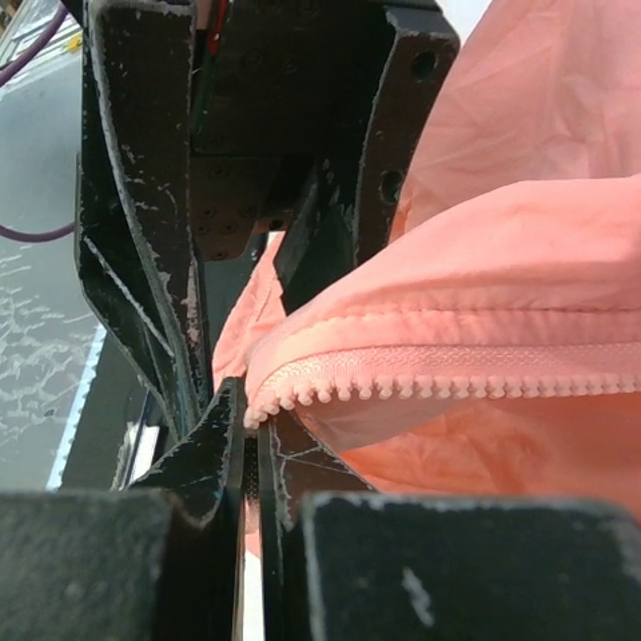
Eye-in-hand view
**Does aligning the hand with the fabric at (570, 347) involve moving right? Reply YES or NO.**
YES.

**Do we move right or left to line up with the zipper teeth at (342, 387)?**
Right.

